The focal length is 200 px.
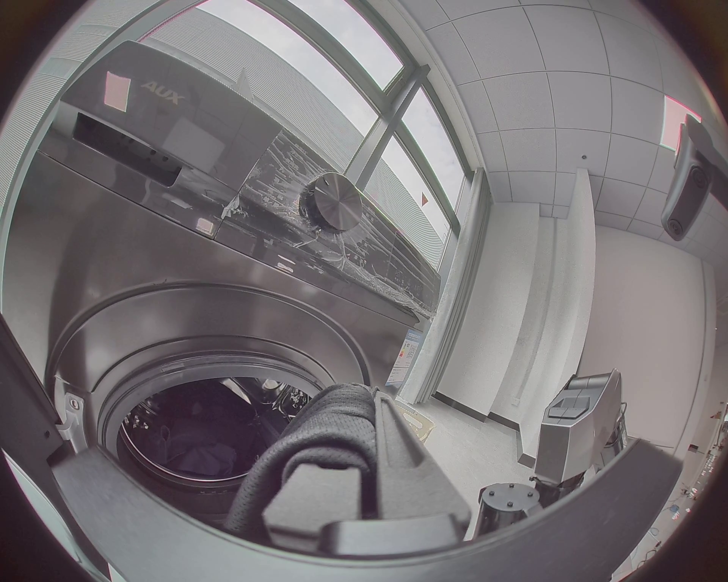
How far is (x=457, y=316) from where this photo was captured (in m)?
2.01

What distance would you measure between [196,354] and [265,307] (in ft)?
0.25

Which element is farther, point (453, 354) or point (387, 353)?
point (453, 354)

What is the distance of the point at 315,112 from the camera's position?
85.1cm

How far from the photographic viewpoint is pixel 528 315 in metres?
1.89

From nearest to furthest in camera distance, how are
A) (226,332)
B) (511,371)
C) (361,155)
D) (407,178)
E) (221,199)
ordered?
(221,199), (226,332), (361,155), (407,178), (511,371)

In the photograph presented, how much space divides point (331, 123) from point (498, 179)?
225.9 centimetres

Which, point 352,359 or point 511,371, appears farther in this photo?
point 511,371

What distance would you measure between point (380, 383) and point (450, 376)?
7.349 ft

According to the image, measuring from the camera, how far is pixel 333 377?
0.835ft

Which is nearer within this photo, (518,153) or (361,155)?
(361,155)

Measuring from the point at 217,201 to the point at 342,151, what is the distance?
1.21 metres

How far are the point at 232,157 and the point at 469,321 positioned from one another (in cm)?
253.6

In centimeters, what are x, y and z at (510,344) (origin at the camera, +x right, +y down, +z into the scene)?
(162.8, 61.0, 182.8)

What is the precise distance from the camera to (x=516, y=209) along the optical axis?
2.15m

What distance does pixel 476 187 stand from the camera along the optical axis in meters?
2.00

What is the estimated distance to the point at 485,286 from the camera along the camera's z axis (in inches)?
86.05

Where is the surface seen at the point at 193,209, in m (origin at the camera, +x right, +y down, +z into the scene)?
(-0.122, -0.058, 0.109)

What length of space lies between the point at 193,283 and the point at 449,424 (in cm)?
209.3

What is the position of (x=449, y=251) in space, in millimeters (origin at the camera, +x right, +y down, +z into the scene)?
(942, -428, 2037)

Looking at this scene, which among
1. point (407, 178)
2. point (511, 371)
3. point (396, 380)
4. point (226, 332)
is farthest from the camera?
point (511, 371)

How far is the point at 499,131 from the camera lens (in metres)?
1.38

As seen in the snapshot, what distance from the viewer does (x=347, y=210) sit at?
0.19 m
